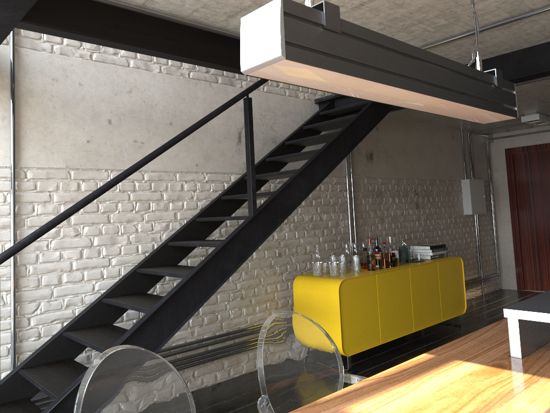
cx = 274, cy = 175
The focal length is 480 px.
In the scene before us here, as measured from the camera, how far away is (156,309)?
101 inches

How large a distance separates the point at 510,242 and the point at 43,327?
6.85m

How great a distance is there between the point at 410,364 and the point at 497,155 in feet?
21.9

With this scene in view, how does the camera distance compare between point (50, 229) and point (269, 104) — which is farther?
point (269, 104)

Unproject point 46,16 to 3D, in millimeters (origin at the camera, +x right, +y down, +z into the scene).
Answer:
(-1071, -742, 2227)

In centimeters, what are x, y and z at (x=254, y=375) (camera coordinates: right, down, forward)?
(-17, 169, 403)

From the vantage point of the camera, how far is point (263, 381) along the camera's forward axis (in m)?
1.74

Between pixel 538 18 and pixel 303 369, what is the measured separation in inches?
101

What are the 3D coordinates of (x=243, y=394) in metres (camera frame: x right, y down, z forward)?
(-0.24, 1.66, 3.60)

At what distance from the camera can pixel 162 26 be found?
2643 mm

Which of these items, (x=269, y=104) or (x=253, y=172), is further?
(x=269, y=104)

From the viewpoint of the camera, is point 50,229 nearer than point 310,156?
Yes

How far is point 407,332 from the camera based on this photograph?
461cm

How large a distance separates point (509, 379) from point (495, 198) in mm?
6648

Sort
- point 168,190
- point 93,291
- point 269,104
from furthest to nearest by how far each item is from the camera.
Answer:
point 269,104 → point 168,190 → point 93,291

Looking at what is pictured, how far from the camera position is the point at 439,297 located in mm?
5054

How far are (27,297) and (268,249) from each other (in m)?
2.05

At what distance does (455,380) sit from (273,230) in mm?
1688

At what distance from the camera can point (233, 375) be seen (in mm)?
3986

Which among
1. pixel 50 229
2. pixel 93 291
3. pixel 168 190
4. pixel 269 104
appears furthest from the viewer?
pixel 269 104

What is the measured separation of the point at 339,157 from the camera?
3.75 m

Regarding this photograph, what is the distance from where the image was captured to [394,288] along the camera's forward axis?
4.53 meters

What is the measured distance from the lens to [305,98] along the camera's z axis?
16.1 feet
